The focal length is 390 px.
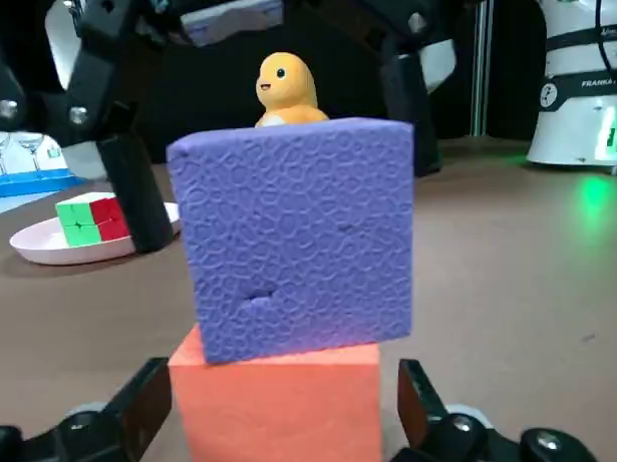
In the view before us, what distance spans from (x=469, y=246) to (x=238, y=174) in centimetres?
30.9

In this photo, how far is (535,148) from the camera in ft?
2.22

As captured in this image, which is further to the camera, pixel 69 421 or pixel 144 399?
pixel 144 399

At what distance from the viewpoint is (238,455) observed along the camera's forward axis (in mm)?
114

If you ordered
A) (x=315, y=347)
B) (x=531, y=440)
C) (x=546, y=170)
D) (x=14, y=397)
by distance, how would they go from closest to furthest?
(x=531, y=440) → (x=315, y=347) → (x=14, y=397) → (x=546, y=170)

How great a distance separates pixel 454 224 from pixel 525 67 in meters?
0.90

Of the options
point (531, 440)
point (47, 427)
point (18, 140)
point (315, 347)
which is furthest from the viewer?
point (18, 140)

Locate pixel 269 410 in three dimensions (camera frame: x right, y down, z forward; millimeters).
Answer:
(-11, 51, 110)

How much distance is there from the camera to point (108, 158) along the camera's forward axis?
5.97 inches

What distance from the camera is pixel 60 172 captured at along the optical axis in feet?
3.27

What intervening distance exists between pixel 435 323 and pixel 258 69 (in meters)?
1.11

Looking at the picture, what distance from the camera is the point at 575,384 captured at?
6.92 inches

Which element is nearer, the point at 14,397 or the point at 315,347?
the point at 315,347

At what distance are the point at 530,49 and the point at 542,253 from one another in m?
0.96

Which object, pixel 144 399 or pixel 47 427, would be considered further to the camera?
pixel 47 427

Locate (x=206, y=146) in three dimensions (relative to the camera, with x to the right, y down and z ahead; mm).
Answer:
(-23, -19, 88)

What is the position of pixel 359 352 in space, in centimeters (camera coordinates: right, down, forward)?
(1.4, 3.4, 10.9)

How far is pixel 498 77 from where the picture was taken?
1.20m

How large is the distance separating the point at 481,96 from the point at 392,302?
4.431 ft

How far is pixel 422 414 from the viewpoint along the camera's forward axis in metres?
0.11

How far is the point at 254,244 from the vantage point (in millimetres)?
96

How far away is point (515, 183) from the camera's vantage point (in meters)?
0.58

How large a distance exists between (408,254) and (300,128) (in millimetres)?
43
